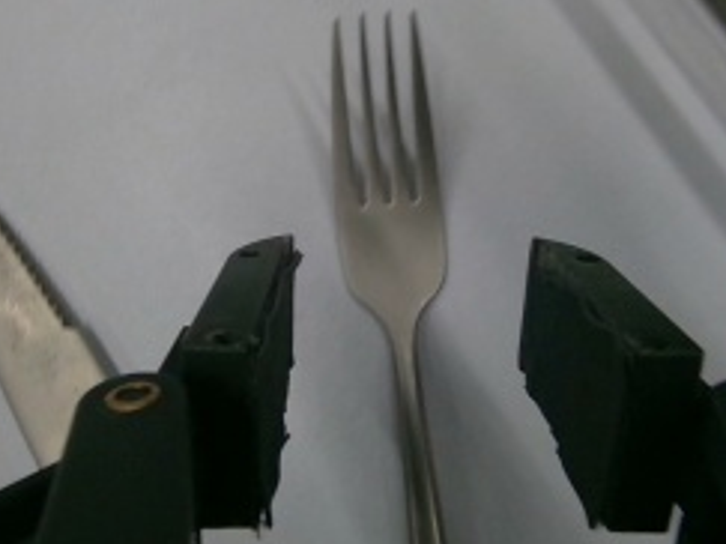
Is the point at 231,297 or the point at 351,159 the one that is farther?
the point at 351,159

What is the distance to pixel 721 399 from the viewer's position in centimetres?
6.9

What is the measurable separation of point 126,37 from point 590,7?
11.3 cm

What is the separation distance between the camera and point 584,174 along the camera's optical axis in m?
0.15

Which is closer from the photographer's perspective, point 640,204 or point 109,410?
point 109,410

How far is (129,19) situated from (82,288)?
6.7cm

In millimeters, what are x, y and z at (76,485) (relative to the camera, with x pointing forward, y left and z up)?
(55, 24, -18)

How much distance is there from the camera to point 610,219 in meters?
0.15

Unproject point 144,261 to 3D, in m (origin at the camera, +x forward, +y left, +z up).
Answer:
(0.145, 0.049, 0.002)

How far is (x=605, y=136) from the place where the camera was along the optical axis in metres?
0.15

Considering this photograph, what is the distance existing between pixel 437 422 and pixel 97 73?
0.11 m

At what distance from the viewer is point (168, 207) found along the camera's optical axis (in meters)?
0.15

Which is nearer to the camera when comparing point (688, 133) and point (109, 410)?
point (109, 410)

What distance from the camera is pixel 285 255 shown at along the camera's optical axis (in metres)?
0.10

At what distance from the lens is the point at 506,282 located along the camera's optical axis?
0.14m

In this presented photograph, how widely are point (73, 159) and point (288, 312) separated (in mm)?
85

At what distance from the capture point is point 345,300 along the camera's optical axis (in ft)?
0.47
